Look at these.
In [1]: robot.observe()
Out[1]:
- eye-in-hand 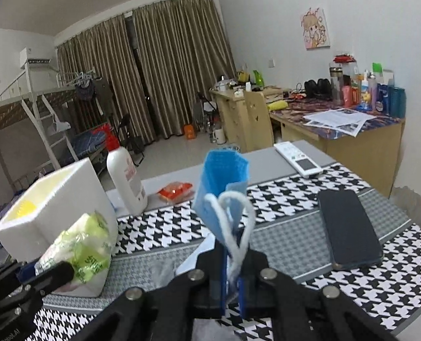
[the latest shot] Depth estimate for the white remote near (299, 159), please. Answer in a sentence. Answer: I'd estimate 436 mm.
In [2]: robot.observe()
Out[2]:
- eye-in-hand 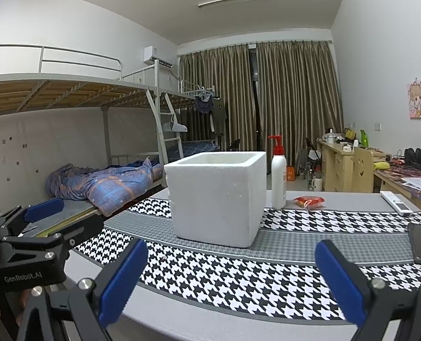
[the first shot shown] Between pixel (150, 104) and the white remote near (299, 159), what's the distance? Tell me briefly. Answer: About 3809 mm apart.
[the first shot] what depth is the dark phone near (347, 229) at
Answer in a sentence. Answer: That's 233 mm.
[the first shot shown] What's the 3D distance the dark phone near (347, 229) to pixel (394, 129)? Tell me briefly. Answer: Just about 809 mm.
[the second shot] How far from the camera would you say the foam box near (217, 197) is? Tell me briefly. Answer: Approximately 359 mm.
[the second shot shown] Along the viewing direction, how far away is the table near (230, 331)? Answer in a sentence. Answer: It's about 184 mm away.
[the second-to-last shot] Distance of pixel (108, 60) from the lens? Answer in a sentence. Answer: Its depth is about 3085 mm.
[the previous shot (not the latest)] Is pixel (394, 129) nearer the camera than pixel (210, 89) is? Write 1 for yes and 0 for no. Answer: 1
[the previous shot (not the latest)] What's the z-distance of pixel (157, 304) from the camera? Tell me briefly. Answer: Roughly 63 mm.
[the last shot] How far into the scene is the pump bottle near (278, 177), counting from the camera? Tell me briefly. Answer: About 507 mm from the camera.
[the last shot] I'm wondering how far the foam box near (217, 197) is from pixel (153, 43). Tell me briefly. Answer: Around 4218 mm, point to point.
